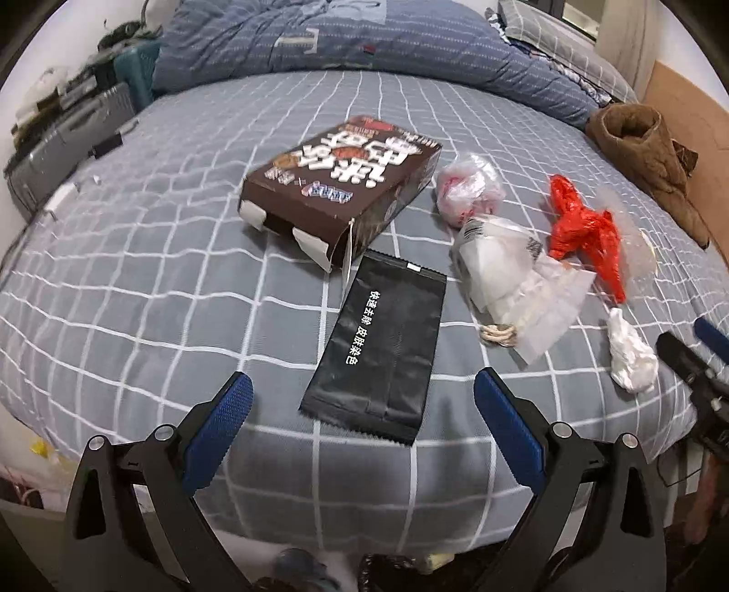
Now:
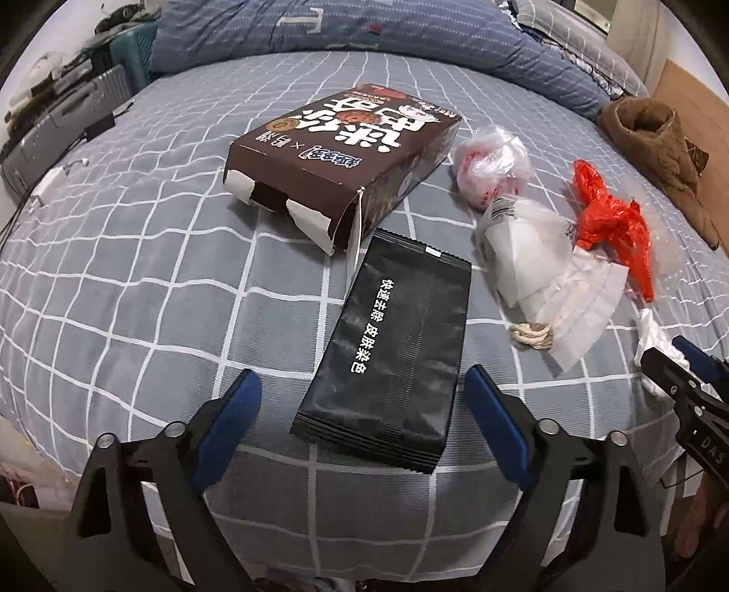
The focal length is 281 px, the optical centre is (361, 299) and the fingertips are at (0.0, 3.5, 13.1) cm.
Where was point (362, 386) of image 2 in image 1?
[355, 374]
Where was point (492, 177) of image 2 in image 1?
[466, 201]
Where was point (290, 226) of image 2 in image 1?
[295, 247]
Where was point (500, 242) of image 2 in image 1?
[470, 257]
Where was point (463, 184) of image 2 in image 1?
[442, 207]
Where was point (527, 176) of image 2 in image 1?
[500, 197]
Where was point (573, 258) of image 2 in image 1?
[541, 268]
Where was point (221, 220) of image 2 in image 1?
[236, 243]
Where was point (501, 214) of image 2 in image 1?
[472, 233]
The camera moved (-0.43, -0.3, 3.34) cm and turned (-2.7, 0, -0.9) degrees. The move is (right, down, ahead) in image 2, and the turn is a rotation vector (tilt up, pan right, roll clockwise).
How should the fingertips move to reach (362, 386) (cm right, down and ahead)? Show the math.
Match in image 1: (355, 374)
Lens distortion: small
Without the rotation = (355, 374) rotated by (2.7, 0, 0.9) degrees = (354, 360)
Parallax in y = 360 - 386 = -26 px
Pixels from centre = 360 - 299 = 61 px
Depth = (focal length * move down - pixels from centre * move ahead) / parallax = (281 * (-0.3) - 61 * 3.34) / (-26) = (-84.3 - 203.74) / (-26) = -288.04 / (-26) = 11.1 cm
Right of the camera = (x - centre x) * depth / focal length = (362 - 361) * 11.1 / 281 = 0.0 cm
Down from the camera = (y - centre y) * depth / focal length = (386 - 299) * 11.1 / 281 = 3.4 cm
Offset = (right, down, depth) - fingertips = (0.0, 3.4, 11.1) - (0.0, 3.5, 13.1) = (0.0, -0.1, -2.0) cm
Between the fingers? yes
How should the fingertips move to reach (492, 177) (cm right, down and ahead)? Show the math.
Match in image 1: (466, 201)
Lens distortion: too large to triangulate
Depth by eye: about 15.6 cm
Right of the camera: about 8.5 cm
Down from the camera: about -7.9 cm
Offset = (right, down, depth) - fingertips = (8.5, -7.9, 15.6) - (0.0, 3.5, 13.1) = (8.5, -11.4, 2.5) cm
Between the fingers? no
